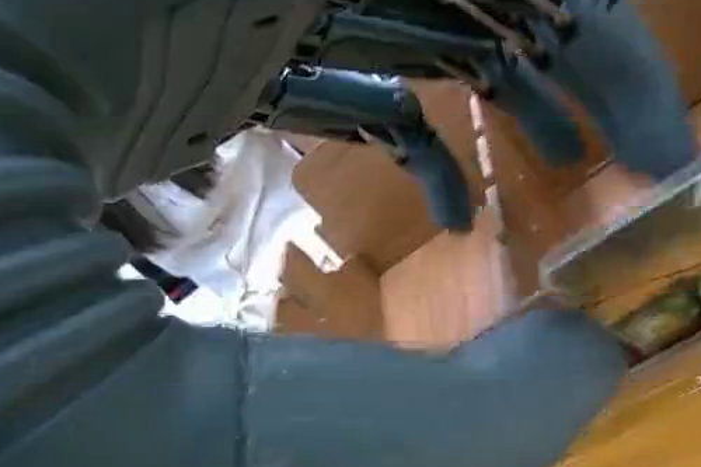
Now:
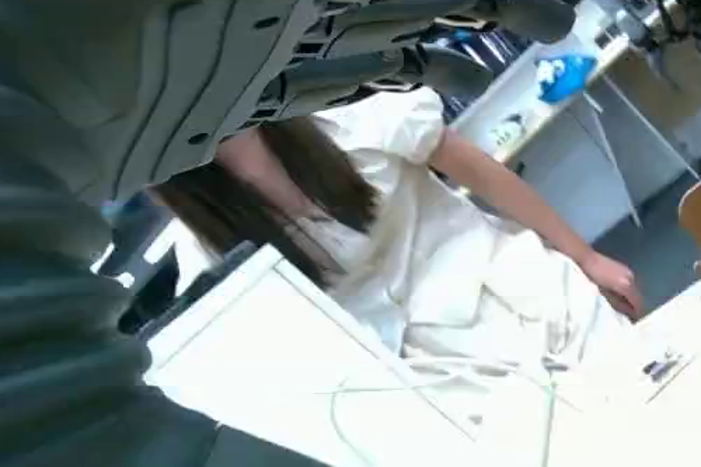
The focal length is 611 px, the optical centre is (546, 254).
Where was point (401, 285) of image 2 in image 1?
[240, 251]
